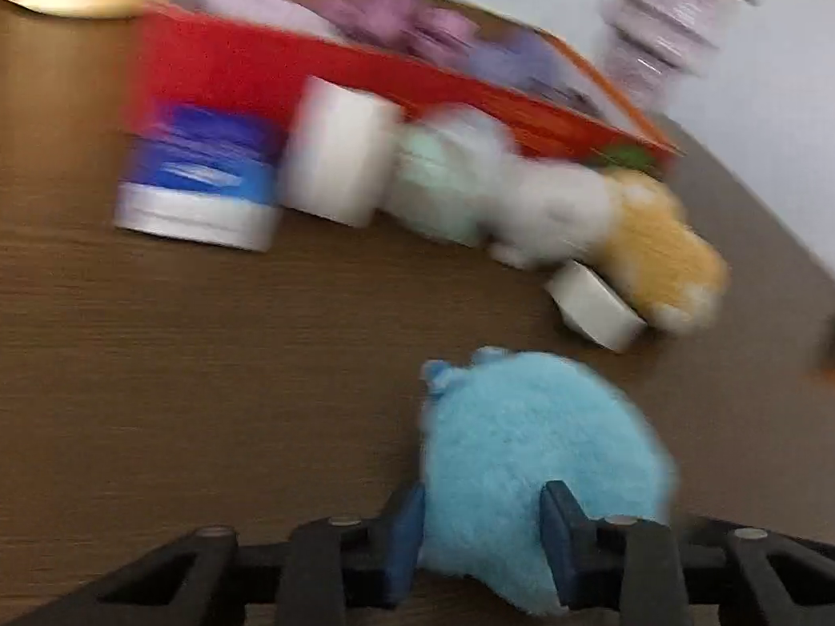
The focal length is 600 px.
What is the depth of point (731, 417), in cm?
29.7
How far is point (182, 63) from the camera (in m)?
0.22
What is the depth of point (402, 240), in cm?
27.6
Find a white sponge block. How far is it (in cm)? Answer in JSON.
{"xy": [598, 308], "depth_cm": 27.2}
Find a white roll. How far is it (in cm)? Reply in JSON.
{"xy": [338, 156], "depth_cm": 22.6}
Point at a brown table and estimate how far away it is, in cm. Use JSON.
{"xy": [90, 372], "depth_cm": 15.6}
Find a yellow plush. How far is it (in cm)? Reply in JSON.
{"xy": [666, 252], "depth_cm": 29.5}
